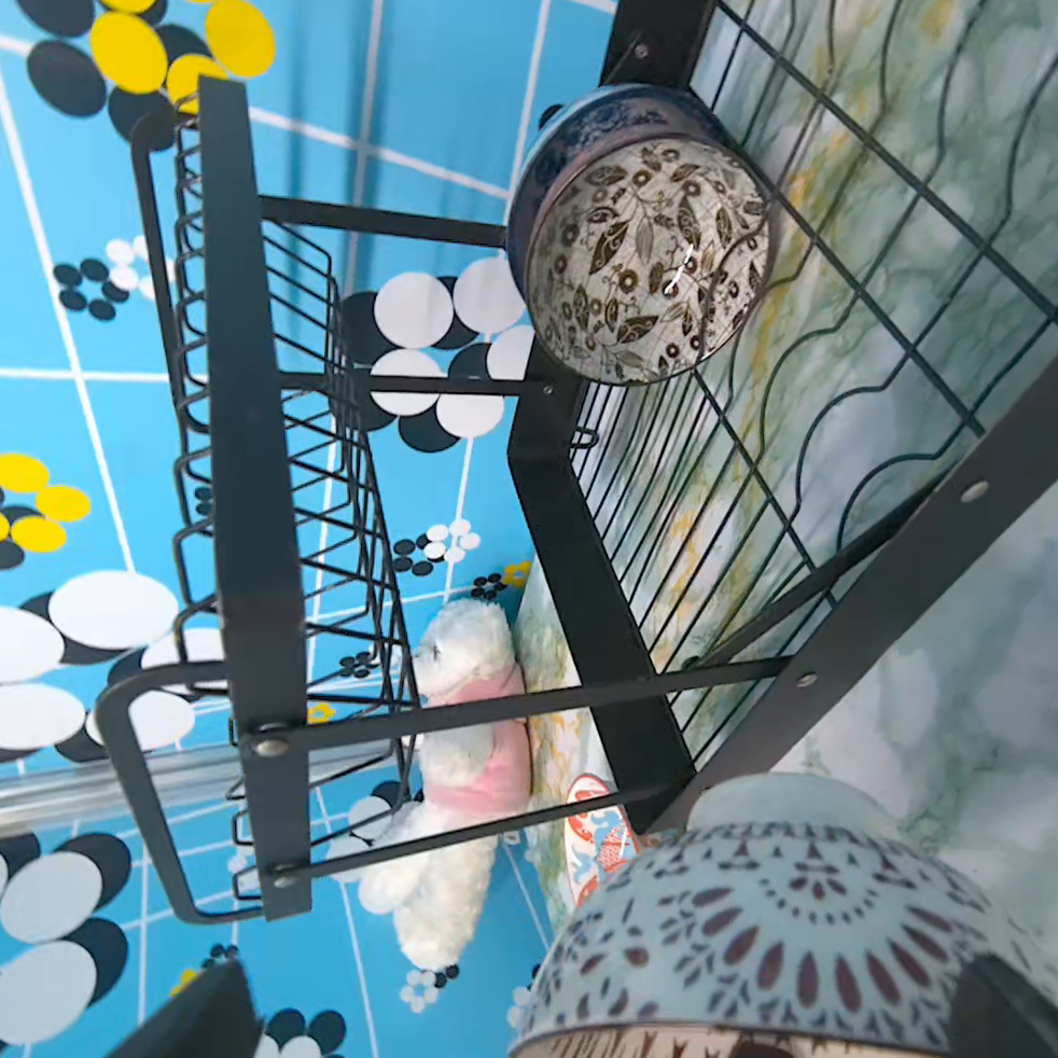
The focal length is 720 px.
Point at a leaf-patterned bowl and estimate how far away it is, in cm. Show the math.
Position in the image: (637, 235)
Edges: (524, 297), (750, 169)
Span in pixels = √((750 − 524)² + (297 − 169)²) = 260 px
Physical span ≈ 10.9 cm
Distance from the camera = focal length × physical span / span in pixels = 720 × 10.9 / 260 = 30.2 cm
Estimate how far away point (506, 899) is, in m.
0.808
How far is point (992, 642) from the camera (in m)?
0.265
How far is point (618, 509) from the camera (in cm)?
50.5
